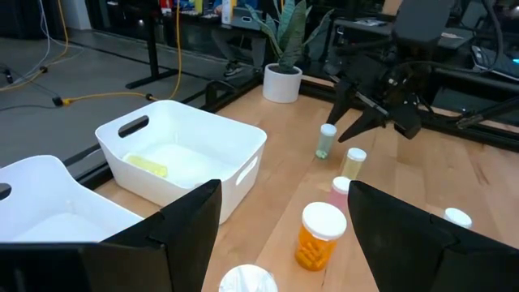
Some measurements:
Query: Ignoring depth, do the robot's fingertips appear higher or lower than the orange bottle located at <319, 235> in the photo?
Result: higher
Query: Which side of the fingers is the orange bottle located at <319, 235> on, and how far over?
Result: right 4.5 centimeters
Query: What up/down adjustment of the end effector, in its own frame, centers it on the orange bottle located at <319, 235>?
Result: down 10.9 centimeters
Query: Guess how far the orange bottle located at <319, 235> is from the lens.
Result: about 25.1 centimeters
